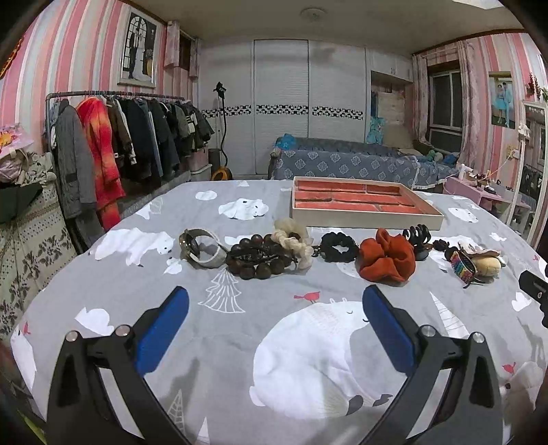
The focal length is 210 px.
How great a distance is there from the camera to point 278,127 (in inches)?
130.82

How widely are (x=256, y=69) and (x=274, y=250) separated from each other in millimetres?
3723

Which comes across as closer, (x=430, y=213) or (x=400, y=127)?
(x=430, y=213)

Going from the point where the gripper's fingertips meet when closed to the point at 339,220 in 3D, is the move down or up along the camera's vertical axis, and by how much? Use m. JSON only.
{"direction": "up", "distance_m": 0.042}

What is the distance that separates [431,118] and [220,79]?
147.81 inches

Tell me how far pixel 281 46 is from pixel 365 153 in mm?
2334

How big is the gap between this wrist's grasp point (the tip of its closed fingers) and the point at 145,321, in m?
0.082

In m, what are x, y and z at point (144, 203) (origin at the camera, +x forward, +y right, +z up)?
(1.601, -1.151, 0.184)

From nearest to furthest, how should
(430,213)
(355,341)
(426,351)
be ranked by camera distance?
(426,351)
(355,341)
(430,213)

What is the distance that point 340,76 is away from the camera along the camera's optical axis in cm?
280.8

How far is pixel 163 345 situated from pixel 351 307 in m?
0.192

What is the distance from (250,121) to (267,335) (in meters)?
3.662

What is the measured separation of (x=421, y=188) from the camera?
1.605 m

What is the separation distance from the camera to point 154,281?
238mm

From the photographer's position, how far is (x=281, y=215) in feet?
1.401

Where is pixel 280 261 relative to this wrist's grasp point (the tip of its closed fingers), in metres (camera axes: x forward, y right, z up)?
(0.132, 0.008, -0.012)

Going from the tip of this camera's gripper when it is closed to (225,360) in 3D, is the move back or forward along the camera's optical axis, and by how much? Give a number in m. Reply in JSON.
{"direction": "forward", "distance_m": 0.022}

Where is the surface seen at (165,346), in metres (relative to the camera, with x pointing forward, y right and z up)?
(0.072, -0.048, -0.054)

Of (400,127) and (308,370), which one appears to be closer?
(308,370)

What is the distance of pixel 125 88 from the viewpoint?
141.9 cm

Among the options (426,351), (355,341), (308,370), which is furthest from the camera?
(355,341)

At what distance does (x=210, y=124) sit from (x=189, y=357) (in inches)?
150.98

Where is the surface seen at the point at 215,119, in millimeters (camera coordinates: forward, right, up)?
(3279, -1027, 1846)

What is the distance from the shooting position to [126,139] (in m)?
1.064

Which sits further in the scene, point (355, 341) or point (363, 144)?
point (363, 144)

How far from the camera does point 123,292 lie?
212 millimetres

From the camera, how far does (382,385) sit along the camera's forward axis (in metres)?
0.118
